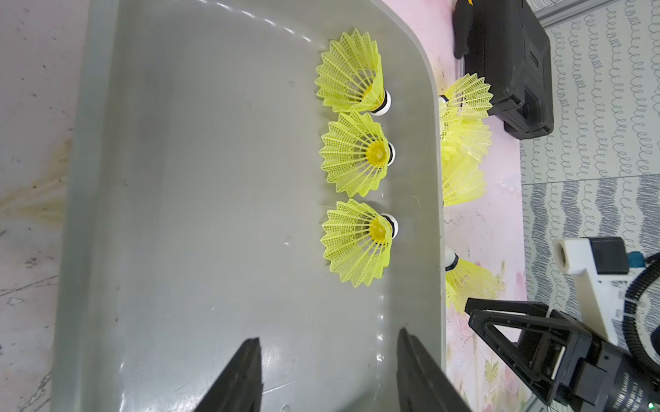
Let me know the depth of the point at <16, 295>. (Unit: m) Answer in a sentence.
From where the picture was taken, the point at <16, 295> is about 0.138 m away.
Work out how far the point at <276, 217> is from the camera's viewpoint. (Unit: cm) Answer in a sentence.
The camera is separated from the point at <276, 217> by 22.4 cm.
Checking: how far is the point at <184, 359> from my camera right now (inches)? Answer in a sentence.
The point at <184, 359> is at a depth of 7.2 in.
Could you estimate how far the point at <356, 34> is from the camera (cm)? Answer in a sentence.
Relative to the camera, the point at <356, 34> sits at a depth of 23.5 cm.
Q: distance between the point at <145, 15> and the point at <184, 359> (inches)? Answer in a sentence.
The estimated distance from the point at <184, 359> to the point at <145, 15> is 7.5 in.
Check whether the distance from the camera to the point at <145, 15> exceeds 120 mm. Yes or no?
yes
